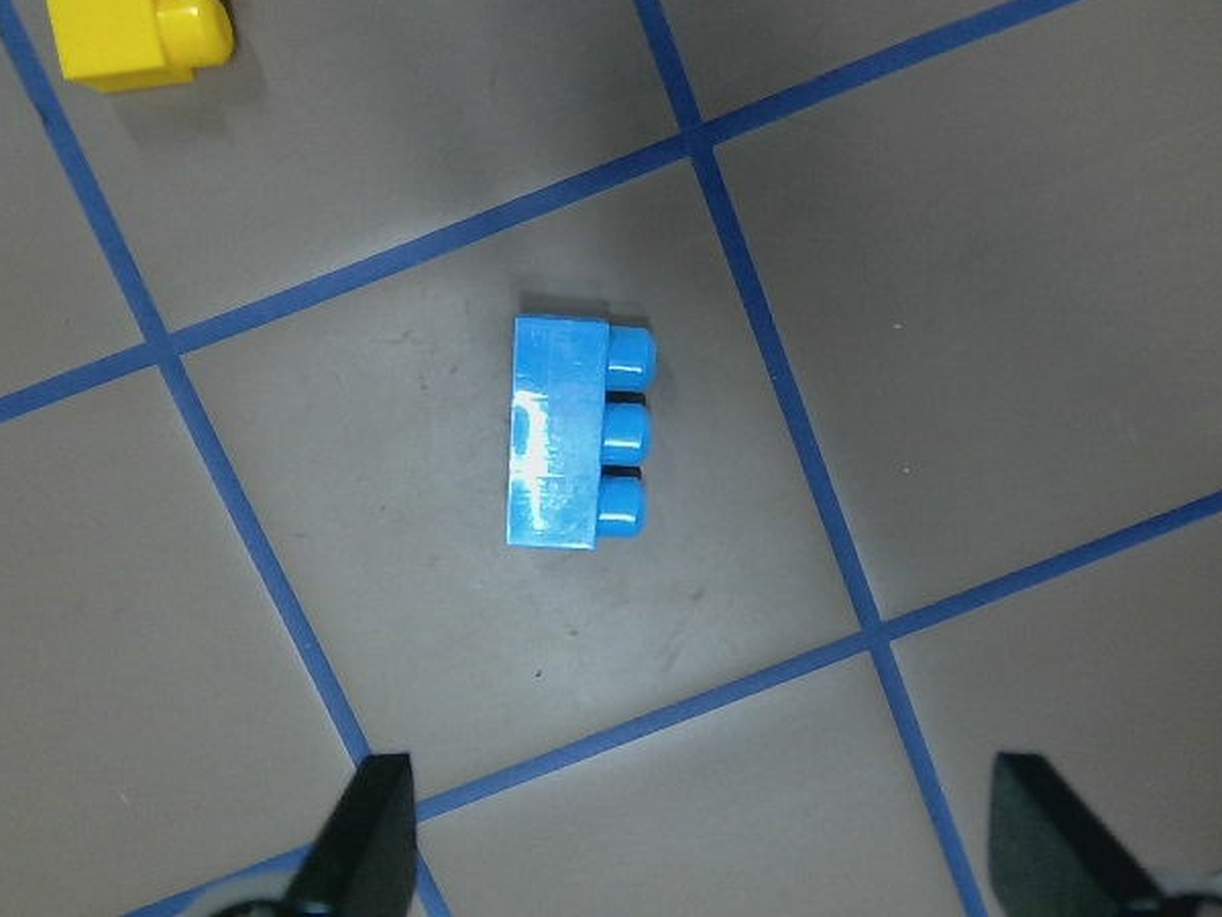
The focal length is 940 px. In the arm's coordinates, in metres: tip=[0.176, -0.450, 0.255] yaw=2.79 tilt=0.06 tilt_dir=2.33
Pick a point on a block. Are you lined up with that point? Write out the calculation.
Block: pixel (577, 433)
Spot straight below the gripper: (636, 490)
Gap right in the picture ≈ -0.024 m
Gap up in the picture ≈ 0.027 m
Picture right, in the arm's axes = (cos(yaw), sin(yaw)) = (cos(2.79), sin(2.79)) = (-0.939, 0.344)
Picture up, in the arm's axes = (-sin(yaw), cos(yaw)) = (-0.344, -0.939)
Move = gap right * picture right + gap up * picture up = -0.024 * (-0.939, 0.344) + 0.027 * (-0.344, -0.939) = (0.013, -0.034) m
New position = tip + move = (0.176, -0.450) + (0.013, -0.034) = (0.189, -0.484) m
Length of the move = sqrt(0.013^2 + (-0.034)^2) = 0.036 m
Lined up (within 0.02 m)? 0.036 >= 0.02, so no
